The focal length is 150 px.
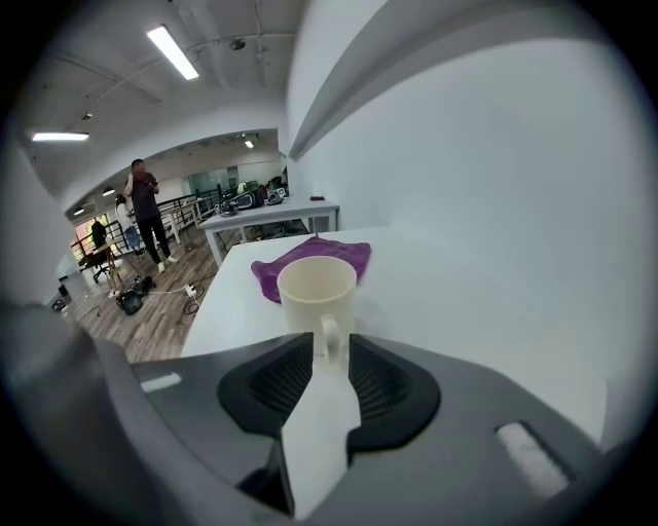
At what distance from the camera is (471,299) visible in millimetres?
216

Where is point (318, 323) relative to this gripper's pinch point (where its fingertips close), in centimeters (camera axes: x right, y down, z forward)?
(-0.6, 0.6, 2.9)

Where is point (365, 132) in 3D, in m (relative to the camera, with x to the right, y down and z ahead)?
(0.153, -0.586, 0.587)

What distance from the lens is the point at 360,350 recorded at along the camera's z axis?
0.087 metres

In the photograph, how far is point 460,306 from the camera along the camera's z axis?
0.678ft

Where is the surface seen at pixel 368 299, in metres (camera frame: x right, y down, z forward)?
(0.058, 0.064, 0.238)

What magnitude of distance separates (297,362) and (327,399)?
79mm

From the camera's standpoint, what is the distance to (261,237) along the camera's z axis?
93.66 inches

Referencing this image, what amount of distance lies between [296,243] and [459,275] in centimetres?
41.5

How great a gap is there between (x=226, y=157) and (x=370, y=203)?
5.398 metres

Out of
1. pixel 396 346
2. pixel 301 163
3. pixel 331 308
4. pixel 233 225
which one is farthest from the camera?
pixel 301 163

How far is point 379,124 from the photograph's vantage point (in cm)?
48.8

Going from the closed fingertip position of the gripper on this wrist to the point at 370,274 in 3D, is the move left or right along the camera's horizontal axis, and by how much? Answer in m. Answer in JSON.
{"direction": "right", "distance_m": 0.082}

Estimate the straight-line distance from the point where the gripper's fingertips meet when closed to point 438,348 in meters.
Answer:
0.157

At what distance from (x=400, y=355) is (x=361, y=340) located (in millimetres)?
28

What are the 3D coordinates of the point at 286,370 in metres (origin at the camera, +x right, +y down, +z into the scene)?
(-0.026, 0.063, 0.074)

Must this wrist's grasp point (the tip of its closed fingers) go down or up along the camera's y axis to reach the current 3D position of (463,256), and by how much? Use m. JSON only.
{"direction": "up", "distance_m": 0.060}

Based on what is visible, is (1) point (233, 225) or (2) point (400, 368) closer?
(2) point (400, 368)

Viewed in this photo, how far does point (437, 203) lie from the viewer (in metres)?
0.359

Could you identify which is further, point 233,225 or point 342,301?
point 233,225

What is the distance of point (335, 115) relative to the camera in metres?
0.828

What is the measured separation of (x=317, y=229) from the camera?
1725 mm

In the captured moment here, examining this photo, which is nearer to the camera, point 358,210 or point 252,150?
point 358,210

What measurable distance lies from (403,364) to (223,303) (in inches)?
11.02

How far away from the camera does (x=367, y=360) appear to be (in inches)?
3.15

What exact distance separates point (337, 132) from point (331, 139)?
0.125m

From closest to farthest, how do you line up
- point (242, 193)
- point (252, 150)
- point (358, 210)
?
1. point (358, 210)
2. point (242, 193)
3. point (252, 150)
